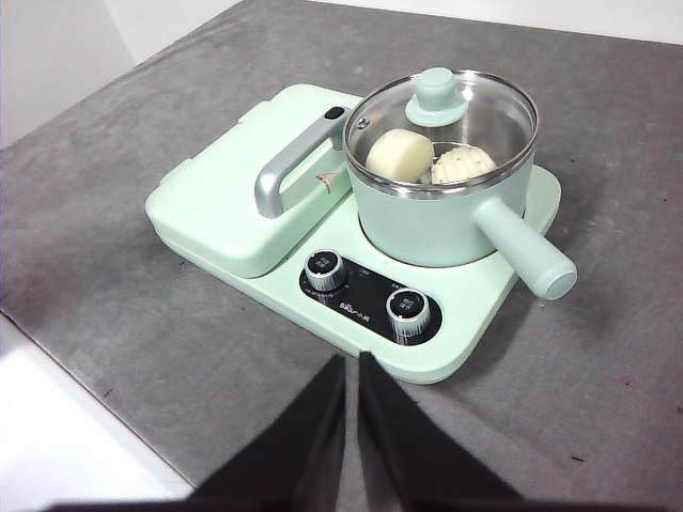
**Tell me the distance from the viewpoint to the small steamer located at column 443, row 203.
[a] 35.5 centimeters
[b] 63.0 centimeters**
[a] 35.5 centimeters

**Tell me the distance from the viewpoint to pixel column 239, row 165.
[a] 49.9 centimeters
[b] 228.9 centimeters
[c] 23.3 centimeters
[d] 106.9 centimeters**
[a] 49.9 centimeters

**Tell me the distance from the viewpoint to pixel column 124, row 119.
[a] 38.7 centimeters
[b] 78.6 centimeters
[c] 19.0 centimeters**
[b] 78.6 centimeters

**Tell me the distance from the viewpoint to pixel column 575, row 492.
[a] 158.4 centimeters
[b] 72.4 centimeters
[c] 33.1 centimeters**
[c] 33.1 centimeters

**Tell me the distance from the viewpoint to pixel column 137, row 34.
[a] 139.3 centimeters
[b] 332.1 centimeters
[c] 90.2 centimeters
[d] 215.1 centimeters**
[a] 139.3 centimeters

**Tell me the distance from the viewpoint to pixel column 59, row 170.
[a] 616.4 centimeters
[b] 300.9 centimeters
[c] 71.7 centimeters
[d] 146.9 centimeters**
[c] 71.7 centimeters

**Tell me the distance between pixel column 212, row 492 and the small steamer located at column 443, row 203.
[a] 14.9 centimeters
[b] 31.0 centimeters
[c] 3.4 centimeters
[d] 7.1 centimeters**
[b] 31.0 centimeters

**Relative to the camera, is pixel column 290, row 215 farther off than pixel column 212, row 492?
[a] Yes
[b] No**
[a] Yes

